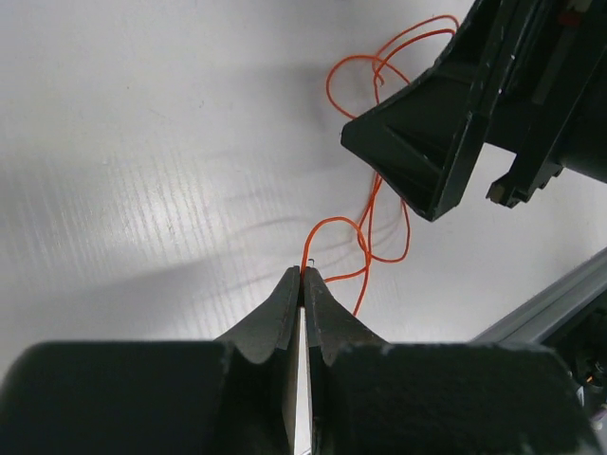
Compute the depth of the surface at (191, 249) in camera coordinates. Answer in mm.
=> 195
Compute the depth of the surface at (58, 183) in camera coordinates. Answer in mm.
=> 166
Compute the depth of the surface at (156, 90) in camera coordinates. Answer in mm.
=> 185
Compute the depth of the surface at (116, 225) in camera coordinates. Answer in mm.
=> 177
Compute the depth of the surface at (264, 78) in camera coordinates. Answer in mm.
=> 213
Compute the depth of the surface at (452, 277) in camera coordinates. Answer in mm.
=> 296
